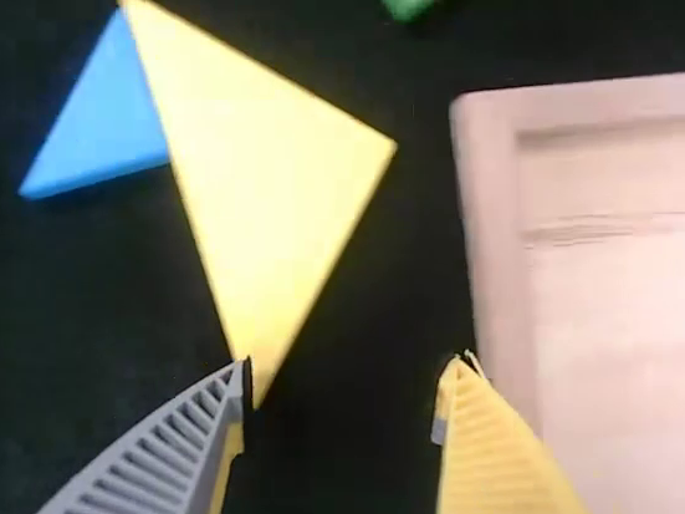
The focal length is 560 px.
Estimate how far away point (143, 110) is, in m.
0.128
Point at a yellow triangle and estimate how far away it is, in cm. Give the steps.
Position in the image: (279, 171)
Edge pixels: (185, 204), (390, 139)
Apparent span = √((390 - 185)² + (204 - 139)²) = 215 px
Real span ≈ 5.0 cm
Depth = focal length · real span / apparent span = 560 · 5.0 / 215 = 13.0 cm
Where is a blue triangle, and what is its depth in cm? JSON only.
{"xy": [105, 136], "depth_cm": 12.7}
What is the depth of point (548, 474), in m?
0.091
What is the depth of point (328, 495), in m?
0.133
